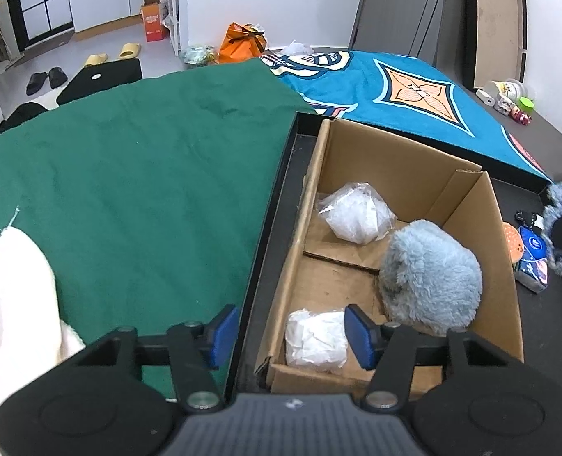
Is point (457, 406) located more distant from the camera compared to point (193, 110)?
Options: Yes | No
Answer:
No
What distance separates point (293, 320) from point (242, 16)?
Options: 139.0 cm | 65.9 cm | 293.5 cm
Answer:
139.0 cm
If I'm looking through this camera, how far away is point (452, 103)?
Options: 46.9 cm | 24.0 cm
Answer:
46.9 cm
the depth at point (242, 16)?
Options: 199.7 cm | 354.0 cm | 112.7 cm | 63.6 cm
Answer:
112.7 cm
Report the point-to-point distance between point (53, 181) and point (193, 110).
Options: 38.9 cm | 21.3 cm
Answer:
21.3 cm
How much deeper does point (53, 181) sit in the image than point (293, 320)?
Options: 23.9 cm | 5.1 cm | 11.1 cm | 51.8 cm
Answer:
11.1 cm
